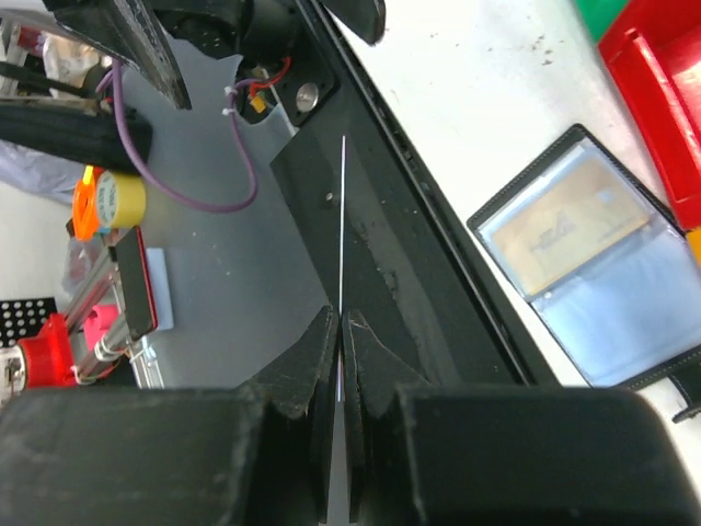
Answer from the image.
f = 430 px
How do the spot at column 90, row 288 and the spot at column 576, row 105 compare, which is closer to the camera?
Answer: The spot at column 576, row 105.
State how much farther from the camera the spot at column 652, row 342 is than the spot at column 700, row 243.
Answer: 3.8 centimeters.
What is the depth value of the spot at column 418, row 488?
Answer: 3.4 centimeters.
Estimate the camera's range to the spot at column 615, row 259.
Answer: 27.0 centimeters.
How far does the spot at column 110, row 30 lie from the point of view of this shot?
Answer: 15.1 centimeters.
